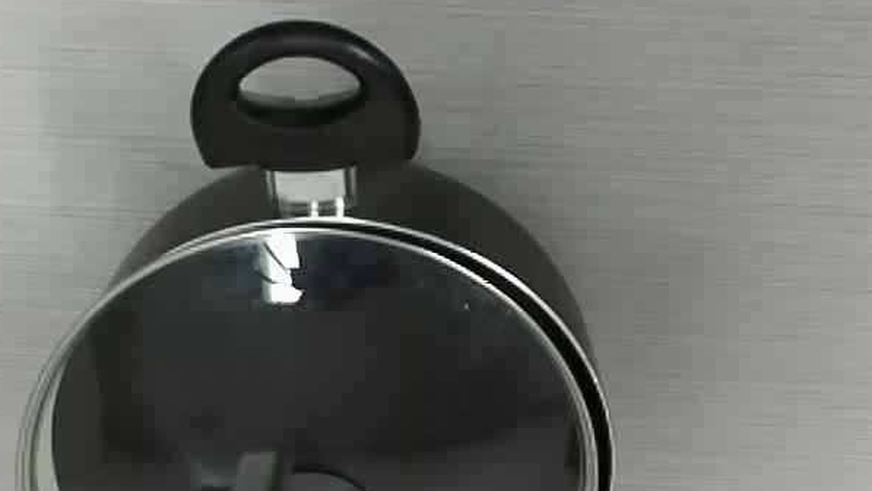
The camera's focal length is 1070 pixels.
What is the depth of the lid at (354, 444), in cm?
44.5
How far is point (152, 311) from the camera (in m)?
0.426
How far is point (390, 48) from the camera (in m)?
0.472
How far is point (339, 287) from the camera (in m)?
0.417
